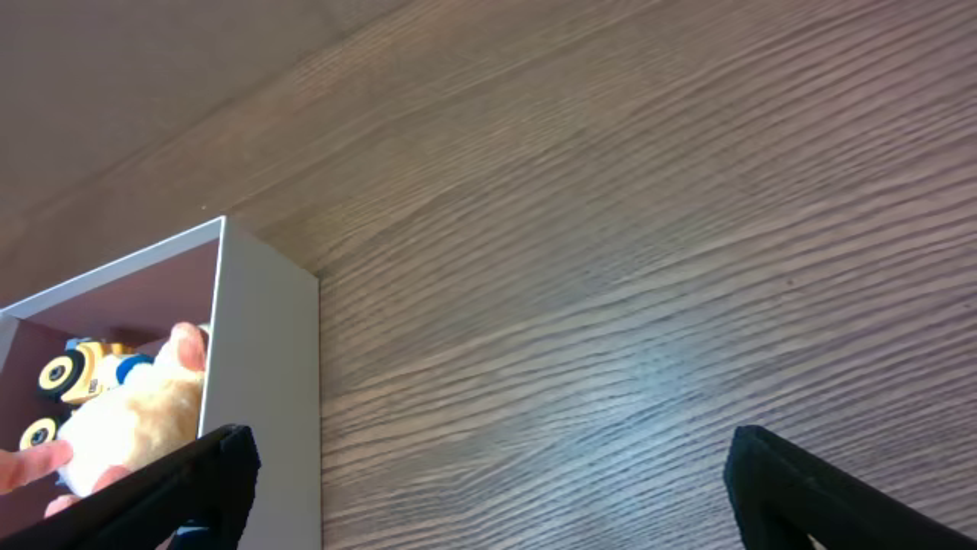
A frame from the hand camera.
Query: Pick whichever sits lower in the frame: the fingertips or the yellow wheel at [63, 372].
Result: the fingertips
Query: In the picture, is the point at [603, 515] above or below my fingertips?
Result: below
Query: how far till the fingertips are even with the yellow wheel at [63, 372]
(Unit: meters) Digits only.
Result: 0.199
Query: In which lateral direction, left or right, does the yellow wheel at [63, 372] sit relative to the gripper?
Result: left
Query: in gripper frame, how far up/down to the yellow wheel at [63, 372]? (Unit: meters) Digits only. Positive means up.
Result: -0.127
